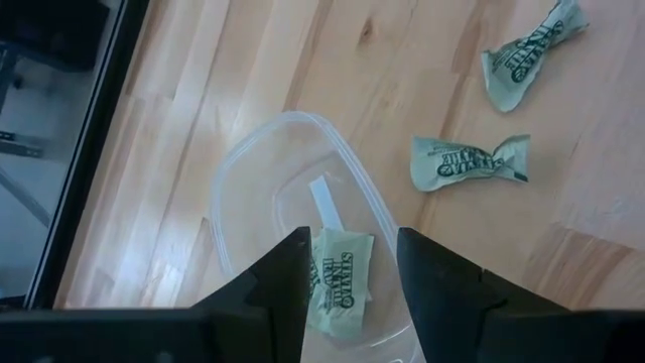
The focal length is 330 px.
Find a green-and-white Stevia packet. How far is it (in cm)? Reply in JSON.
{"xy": [339, 296], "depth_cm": 18.6}
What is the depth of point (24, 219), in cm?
220.1
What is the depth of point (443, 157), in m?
0.169
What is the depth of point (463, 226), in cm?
17.0
